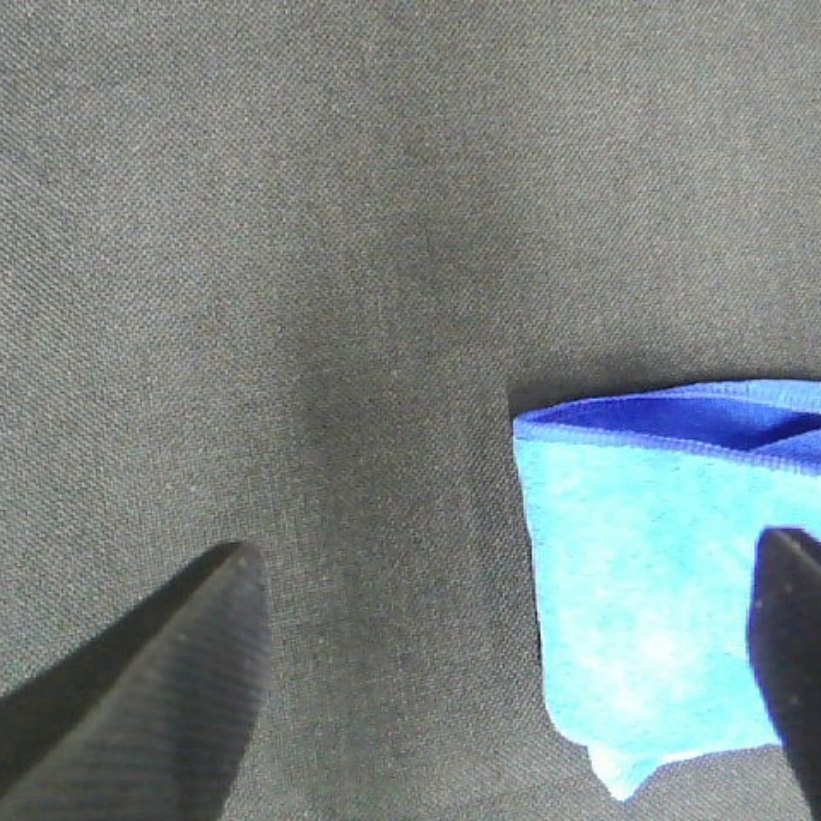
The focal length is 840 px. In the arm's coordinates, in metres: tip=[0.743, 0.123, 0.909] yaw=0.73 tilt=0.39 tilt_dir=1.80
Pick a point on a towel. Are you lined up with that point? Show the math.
Towel: at (654, 491)
Spot straight below the gripper: (392, 452)
Offset right in the picture ≈ 0.086 m
Offset up in the picture ≈ -0.012 m
Picture right, in the arm's axes = (cos(yaw), sin(yaw)) = (cos(0.73), sin(0.73)) = (0.745, 0.667)
Picture up, in the arm's axes = (-sin(yaw), cos(yaw)) = (-0.667, 0.745)
Move = offset right × picture right + offset up × picture up = 0.086 × (0.745, 0.667) + (-0.012) × (-0.667, 0.745) = (0.072, 0.048) m
Goal = tip + move = (0.743, 0.123) + (0.072, 0.048) = (0.815, 0.171) m
Distance to move = √(0.072² + 0.048²) = 0.087 m
Lined up (within 0.02 m)? 0.087 ≥ 0.02, so no
